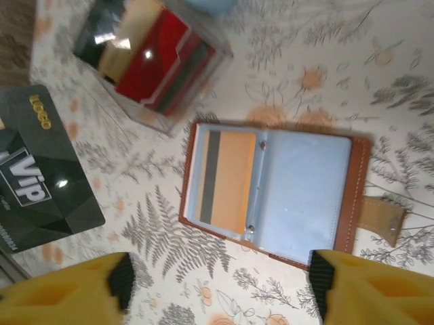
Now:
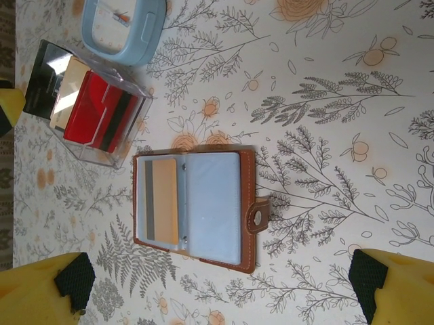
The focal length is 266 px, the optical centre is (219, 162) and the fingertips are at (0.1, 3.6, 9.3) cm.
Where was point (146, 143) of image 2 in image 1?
[210, 109]
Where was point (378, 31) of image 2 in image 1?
out of view
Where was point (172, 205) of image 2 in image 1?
[242, 188]
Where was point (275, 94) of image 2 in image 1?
[416, 73]
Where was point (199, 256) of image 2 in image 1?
[270, 251]
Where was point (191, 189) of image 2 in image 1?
[273, 173]
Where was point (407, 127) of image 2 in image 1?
out of view
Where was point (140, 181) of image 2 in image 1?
[198, 153]
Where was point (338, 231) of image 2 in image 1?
out of view
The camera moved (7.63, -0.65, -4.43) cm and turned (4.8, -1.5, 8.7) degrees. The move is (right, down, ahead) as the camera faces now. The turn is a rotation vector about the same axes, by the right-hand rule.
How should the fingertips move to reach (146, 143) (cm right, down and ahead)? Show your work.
Same point in image 1: (210, 109)
Lens distortion: small
Without the rotation = (210, 109) rotated by (-4.8, 1.5, -8.7) degrees = (211, 133)
Disparity in x = 211 - 146 = 65 px
Pixels from centre = 211 - 219 = -8 px
Depth = (focal length · move right - pixels from centre · move ahead) / disparity = (266 · 7.63 - (-8) · (-4.43)) / 65 = (2029.58 - 35.44) / 65 = 1994.14 / 65 = 30.7 cm
Right of the camera = (x - centre x) · depth / focal length = (146 - 219) · 30.7 / 266 = -8.4 cm
Down from the camera = (y - centre y) · depth / focal length = (143 - 162) · 30.7 / 266 = -2.2 cm
Offset = (right, down, depth) - fingertips = (-8.4, -2.2, 30.7) - (0.1, 3.6, 9.3) = (-8.5, -5.8, 21.4) cm
Between the fingers? no
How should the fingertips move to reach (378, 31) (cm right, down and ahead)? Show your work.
Same point in image 1: out of view, so can't triangulate
Depth by eye ≈ 17.2 cm
Right of the camera ≈ 10.5 cm
Down from the camera ≈ -8.6 cm
Offset = (right, down, depth) - fingertips = (10.5, -8.6, 17.2) - (0.1, 3.6, 9.3) = (10.4, -12.2, 7.9) cm
Between the fingers? no
